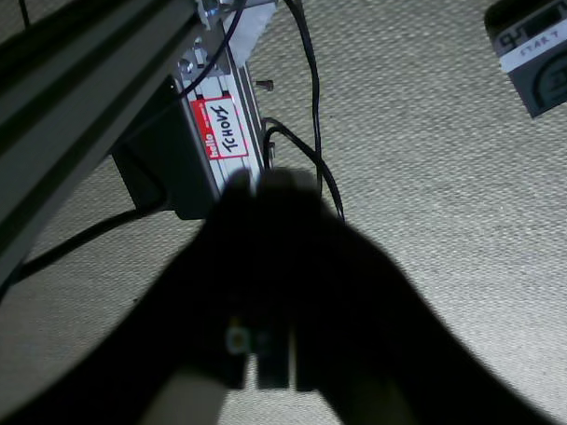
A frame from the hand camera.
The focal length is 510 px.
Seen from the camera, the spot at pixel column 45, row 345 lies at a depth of 100.3 centimeters.
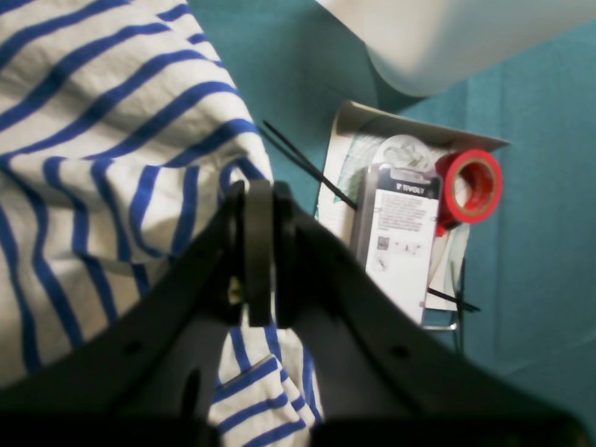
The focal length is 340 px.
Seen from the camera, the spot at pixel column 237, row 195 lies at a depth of 10.0 centimeters.
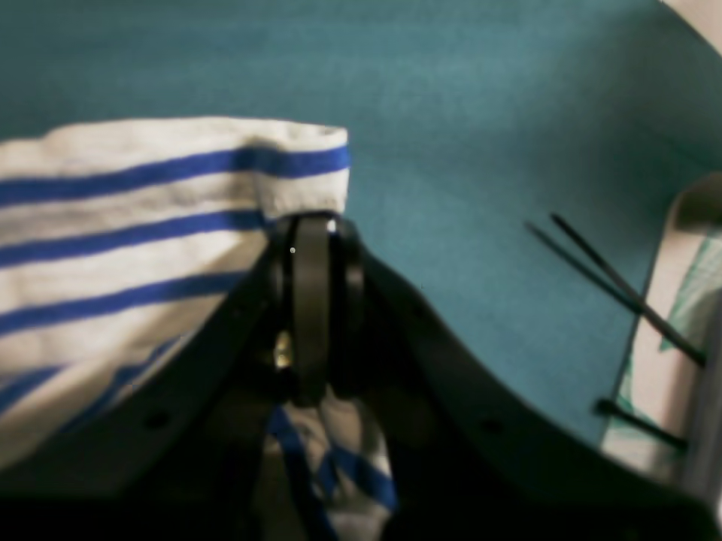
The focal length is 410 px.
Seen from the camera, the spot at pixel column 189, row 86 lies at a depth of 9.9 centimeters.
